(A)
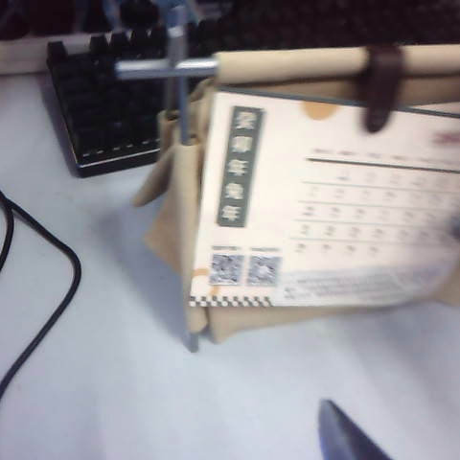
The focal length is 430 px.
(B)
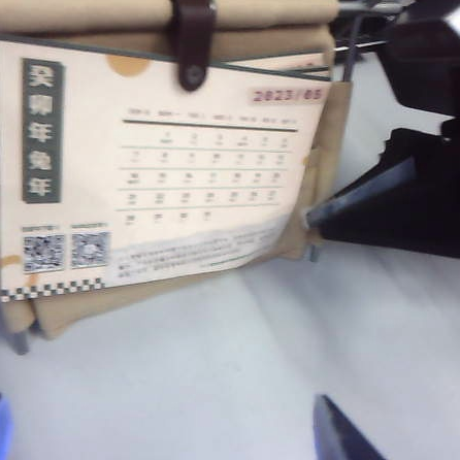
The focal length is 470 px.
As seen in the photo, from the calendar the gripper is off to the right.
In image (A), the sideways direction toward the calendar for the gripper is right.
